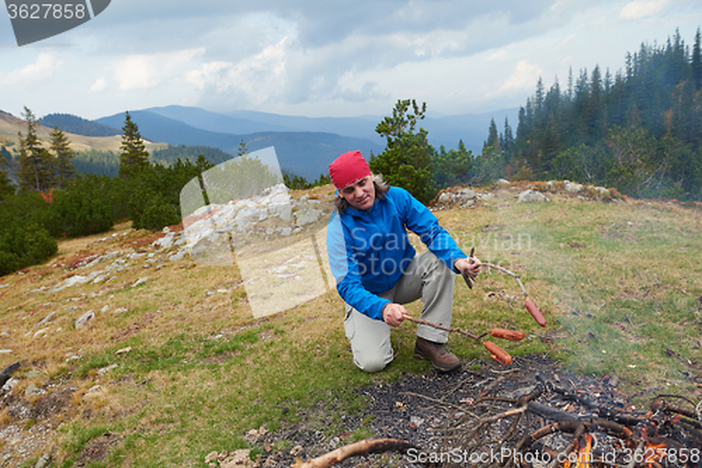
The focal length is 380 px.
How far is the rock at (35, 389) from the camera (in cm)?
478.5
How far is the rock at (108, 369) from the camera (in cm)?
514.1
